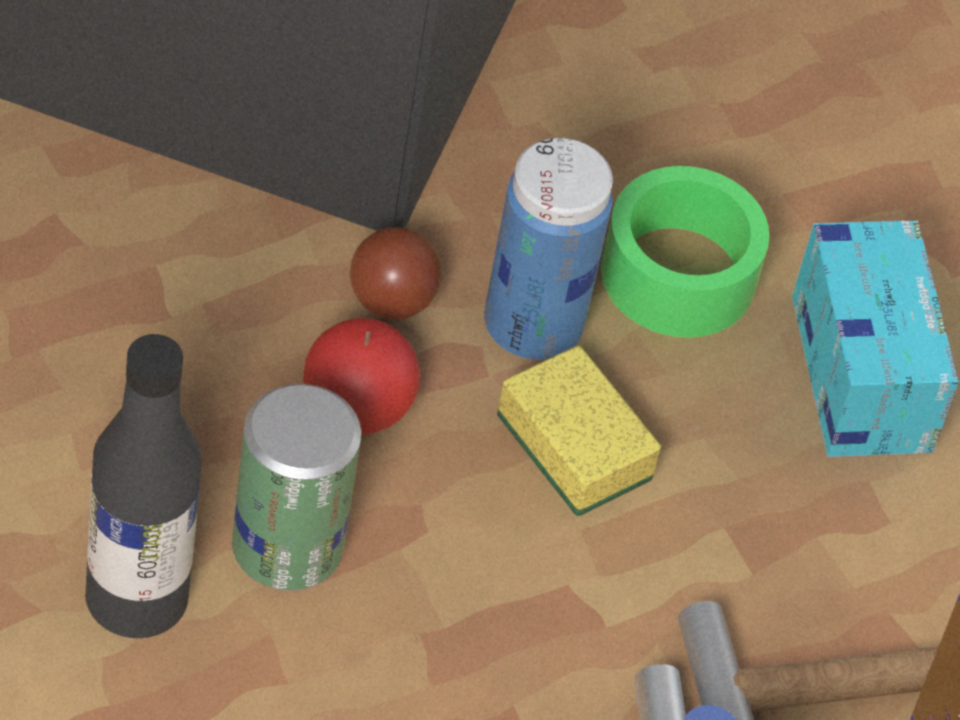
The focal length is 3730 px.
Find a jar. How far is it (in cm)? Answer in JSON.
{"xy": [548, 248], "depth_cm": 221.1}
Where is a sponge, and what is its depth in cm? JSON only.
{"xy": [578, 430], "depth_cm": 223.1}
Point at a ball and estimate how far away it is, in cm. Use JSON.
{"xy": [395, 273], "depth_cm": 226.8}
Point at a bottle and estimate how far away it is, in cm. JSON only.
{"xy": [144, 500], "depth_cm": 204.0}
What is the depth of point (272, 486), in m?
2.10
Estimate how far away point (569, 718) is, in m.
2.15
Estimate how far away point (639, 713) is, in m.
2.14
